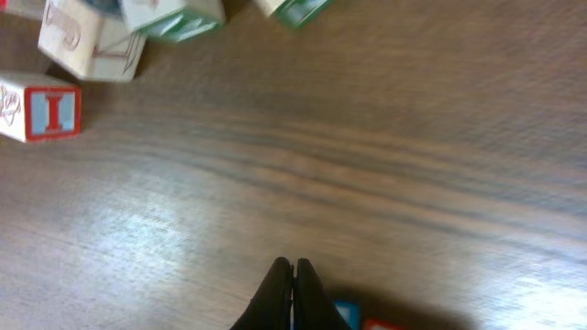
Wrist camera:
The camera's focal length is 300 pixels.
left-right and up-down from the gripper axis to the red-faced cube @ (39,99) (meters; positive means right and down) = (-0.130, -0.038)
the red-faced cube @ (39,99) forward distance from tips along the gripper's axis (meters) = 0.080
